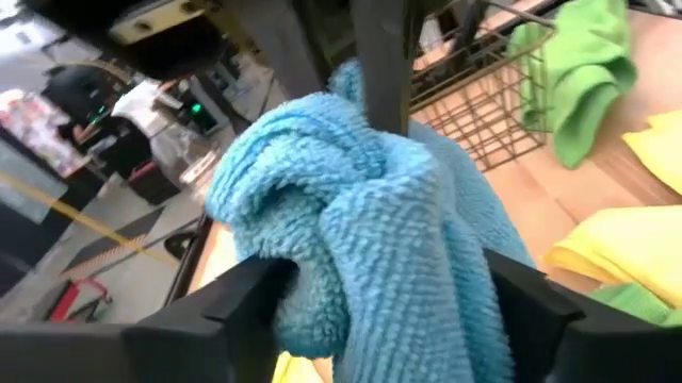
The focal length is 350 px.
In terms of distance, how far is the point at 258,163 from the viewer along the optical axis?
0.08 m

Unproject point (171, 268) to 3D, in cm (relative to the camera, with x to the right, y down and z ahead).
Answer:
(-133.8, 57.1, 266.0)

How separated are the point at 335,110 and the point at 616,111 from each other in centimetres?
38.7

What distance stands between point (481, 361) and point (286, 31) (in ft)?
0.33

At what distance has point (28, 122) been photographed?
397.7 centimetres

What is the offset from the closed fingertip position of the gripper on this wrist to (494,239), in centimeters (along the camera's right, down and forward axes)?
(4.3, -0.3, 1.2)

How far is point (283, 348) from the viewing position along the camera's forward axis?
81 mm

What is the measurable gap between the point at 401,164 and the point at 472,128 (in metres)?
0.41

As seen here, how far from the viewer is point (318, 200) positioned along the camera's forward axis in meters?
0.08

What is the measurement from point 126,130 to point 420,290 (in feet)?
15.03

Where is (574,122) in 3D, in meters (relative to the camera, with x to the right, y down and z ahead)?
(0.224, -0.070, 0.331)

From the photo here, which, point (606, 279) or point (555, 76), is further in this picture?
point (555, 76)

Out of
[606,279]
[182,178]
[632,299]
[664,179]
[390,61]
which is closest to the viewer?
[390,61]

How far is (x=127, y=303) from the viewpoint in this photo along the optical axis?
2.62 m

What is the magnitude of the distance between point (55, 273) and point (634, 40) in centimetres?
517.3

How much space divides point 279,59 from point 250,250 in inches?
2.34

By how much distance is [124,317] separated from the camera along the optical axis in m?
2.48

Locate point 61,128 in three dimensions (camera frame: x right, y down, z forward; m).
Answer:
(-3.373, -0.800, 4.076)

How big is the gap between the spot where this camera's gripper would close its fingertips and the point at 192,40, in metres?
0.11

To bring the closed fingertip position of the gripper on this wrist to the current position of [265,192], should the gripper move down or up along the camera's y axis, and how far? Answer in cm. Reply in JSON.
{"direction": "up", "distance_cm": 2.0}

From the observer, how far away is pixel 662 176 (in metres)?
0.27

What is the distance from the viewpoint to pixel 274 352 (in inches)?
3.11

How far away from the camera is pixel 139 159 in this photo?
392.8 centimetres

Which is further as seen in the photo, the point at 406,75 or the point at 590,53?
the point at 590,53

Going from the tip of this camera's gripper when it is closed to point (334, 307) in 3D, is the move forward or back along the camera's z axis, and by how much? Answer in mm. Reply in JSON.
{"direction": "back", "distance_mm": 34}

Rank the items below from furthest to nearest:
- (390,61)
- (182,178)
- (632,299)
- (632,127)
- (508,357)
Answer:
(182,178), (632,127), (632,299), (390,61), (508,357)

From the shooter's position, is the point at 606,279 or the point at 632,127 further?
the point at 632,127
